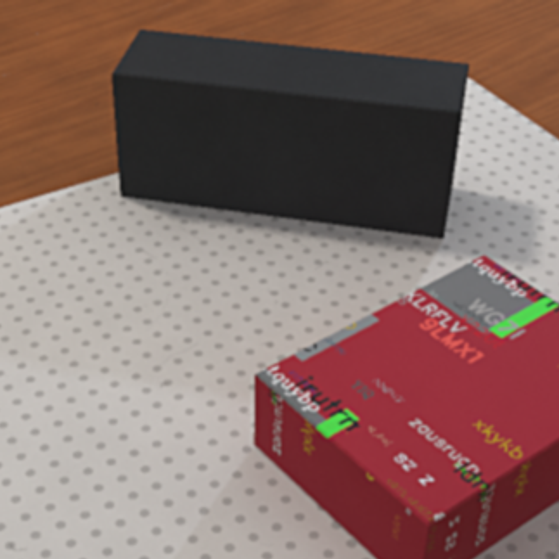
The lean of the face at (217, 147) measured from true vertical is 0 deg.
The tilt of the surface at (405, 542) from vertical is 0 deg.
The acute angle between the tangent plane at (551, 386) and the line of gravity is 90 deg.
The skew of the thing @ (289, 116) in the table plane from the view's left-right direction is 11 deg.
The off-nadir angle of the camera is 52 deg.
